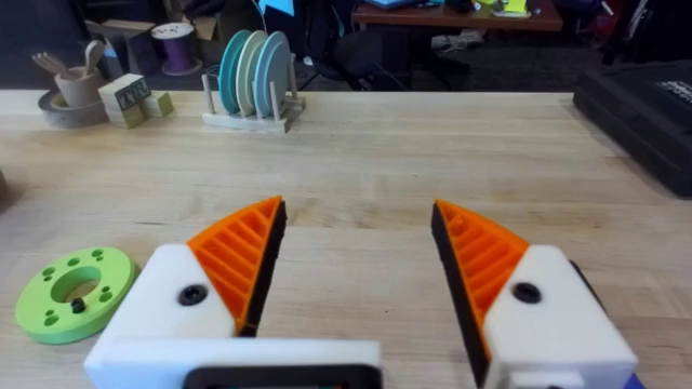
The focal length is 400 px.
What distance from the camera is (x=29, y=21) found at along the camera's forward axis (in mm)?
1468

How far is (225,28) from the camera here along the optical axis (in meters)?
3.178

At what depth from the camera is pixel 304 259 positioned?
37.9cm

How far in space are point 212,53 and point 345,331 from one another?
3.401m

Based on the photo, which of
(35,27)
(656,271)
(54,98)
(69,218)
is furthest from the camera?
(35,27)

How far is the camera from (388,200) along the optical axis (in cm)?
44.6

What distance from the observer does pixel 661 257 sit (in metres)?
0.386

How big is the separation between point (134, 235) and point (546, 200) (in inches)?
17.48

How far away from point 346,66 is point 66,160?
61.27 inches

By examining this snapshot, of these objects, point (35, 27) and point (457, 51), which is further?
point (457, 51)

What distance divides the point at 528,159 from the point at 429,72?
7.777 ft

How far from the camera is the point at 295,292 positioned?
350 mm

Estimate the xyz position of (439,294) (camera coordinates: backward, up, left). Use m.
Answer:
(-0.350, -0.094, -0.079)

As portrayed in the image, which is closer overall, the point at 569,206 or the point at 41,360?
the point at 41,360

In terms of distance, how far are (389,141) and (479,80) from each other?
249.0cm

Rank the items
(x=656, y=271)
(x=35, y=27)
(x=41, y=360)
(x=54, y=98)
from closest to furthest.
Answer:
1. (x=41, y=360)
2. (x=656, y=271)
3. (x=54, y=98)
4. (x=35, y=27)

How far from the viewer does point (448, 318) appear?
13.08 inches

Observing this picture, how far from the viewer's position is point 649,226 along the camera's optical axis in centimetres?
41.9

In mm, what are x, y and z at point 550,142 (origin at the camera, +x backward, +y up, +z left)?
(-545, 64, -275)

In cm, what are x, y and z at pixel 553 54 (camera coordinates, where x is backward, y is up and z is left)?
(-315.2, 106.8, -161.0)

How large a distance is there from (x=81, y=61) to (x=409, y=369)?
1870mm

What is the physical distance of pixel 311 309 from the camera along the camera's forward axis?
337 mm
